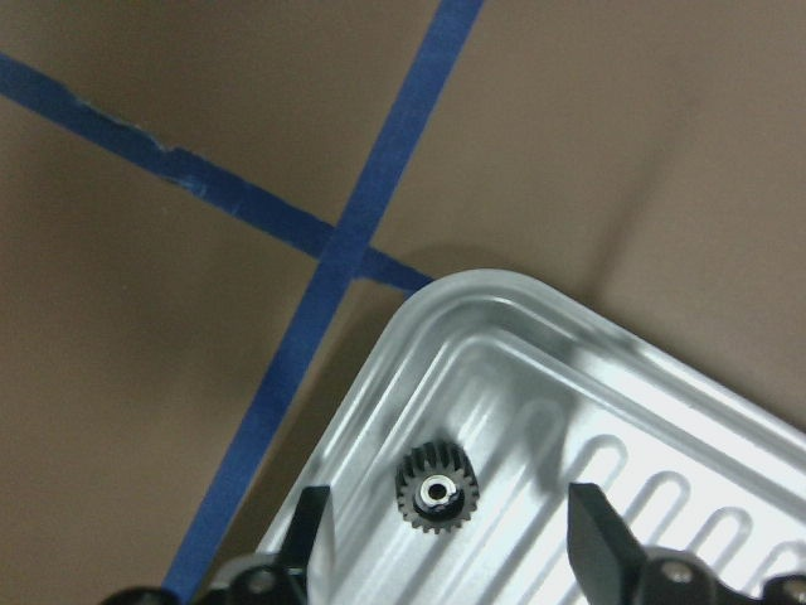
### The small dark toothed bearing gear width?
about 0.8 inches

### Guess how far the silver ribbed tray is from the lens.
about 6.1 inches

